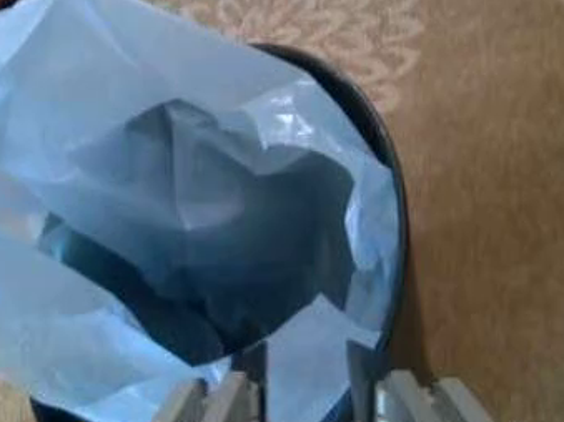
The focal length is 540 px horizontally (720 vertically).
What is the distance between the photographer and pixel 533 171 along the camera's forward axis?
53.8 centimetres

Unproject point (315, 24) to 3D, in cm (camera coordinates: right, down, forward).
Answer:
(4.4, -18.8, 72.2)

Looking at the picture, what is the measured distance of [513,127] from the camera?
1.857 feet

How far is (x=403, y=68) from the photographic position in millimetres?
645

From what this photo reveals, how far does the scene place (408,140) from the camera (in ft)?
1.97

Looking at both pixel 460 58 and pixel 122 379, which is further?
pixel 460 58

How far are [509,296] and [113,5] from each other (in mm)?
392

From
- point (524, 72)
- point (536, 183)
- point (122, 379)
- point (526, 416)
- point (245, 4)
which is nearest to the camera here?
point (122, 379)

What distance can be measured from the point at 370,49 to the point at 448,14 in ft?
0.33

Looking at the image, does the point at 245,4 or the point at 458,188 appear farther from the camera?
the point at 245,4

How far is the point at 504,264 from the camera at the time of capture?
508 millimetres

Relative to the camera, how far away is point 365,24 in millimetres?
694

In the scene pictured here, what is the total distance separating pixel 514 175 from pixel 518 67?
110 mm

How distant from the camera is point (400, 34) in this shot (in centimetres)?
67.1

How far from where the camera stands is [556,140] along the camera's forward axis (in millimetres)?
545

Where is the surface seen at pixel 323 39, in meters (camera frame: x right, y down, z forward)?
(0.054, -0.169, 0.707)
